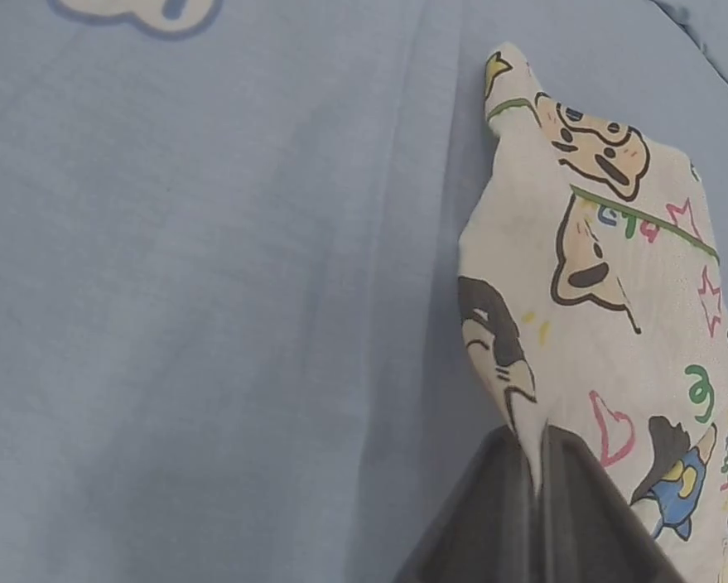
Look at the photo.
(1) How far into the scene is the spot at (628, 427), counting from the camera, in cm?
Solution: Around 10.6 centimetres.
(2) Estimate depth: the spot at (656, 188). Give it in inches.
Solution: Its depth is about 5.2 inches.
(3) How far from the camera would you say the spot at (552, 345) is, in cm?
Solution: It's roughly 10.8 centimetres from the lens.
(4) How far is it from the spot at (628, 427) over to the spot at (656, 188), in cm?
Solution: approx 9.0 centimetres
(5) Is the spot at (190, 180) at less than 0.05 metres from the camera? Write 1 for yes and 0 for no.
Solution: 0
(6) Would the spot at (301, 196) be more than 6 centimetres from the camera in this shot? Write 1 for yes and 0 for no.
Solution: 1
